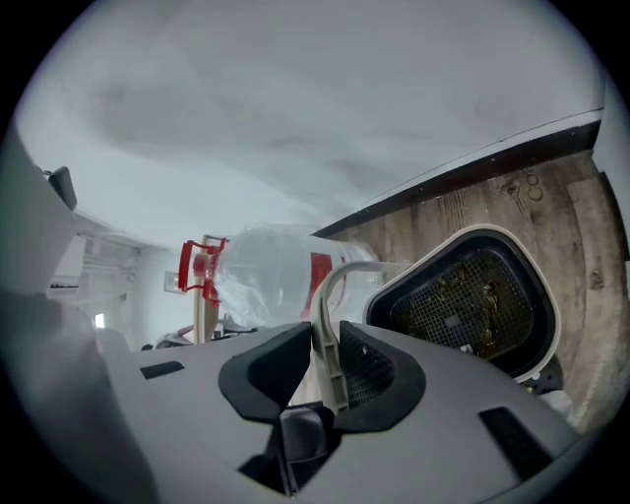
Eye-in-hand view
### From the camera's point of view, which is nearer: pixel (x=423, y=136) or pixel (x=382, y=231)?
I'd say pixel (x=423, y=136).

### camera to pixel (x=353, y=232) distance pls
58.3 cm from the camera.

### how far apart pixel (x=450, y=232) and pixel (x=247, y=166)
The distance is about 50.0 cm.

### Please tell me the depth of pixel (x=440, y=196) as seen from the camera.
I'd say 29.8 cm.

